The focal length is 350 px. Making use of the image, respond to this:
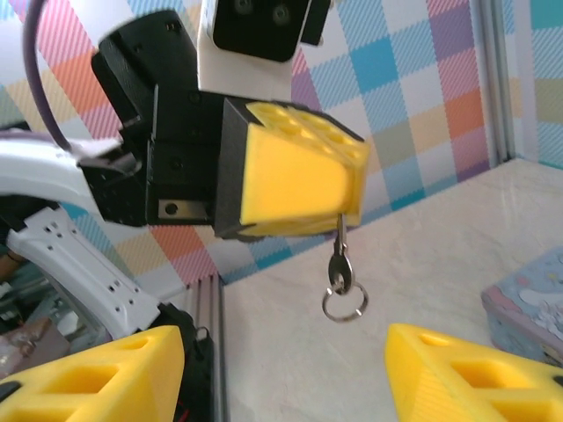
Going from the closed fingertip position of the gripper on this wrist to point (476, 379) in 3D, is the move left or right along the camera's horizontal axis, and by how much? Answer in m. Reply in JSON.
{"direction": "right", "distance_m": 0.041}

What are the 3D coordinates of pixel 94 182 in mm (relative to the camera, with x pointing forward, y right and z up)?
(279, -148, 24)

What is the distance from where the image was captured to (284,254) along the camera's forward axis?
2.694ft

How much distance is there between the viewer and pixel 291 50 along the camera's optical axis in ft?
0.551

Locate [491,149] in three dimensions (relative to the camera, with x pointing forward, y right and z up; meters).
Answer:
(0.813, 0.507, 0.148)

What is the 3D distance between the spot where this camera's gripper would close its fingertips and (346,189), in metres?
0.048

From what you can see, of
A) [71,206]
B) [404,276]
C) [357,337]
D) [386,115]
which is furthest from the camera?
[386,115]

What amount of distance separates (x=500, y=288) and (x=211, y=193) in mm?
365

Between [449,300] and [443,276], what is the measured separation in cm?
5.3

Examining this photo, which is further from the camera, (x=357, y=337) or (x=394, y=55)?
(x=394, y=55)

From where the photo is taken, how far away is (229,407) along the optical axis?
1.554 ft

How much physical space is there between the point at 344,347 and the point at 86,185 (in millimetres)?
390

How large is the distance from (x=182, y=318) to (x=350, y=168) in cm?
42.8

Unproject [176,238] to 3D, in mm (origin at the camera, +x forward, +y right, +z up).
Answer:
(758, -222, -58)

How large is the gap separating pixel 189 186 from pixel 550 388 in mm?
149

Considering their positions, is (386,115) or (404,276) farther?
(386,115)

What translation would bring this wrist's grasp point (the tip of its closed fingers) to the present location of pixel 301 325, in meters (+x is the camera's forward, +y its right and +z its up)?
(0.466, 0.037, -0.149)

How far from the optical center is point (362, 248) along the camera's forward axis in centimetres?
67.8

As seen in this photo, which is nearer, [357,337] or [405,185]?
[357,337]

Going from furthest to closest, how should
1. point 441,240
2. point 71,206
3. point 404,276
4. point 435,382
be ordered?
point 71,206 → point 441,240 → point 404,276 → point 435,382

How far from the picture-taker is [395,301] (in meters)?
0.529

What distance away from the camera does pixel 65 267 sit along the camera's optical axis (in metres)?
0.411

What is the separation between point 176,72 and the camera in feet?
0.705

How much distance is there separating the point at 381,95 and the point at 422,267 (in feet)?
1.217

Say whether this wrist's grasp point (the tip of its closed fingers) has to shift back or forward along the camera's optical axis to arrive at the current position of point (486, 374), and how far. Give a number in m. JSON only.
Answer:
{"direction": "back", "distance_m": 0.021}

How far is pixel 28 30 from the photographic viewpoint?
206 millimetres

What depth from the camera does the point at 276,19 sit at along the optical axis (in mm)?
157
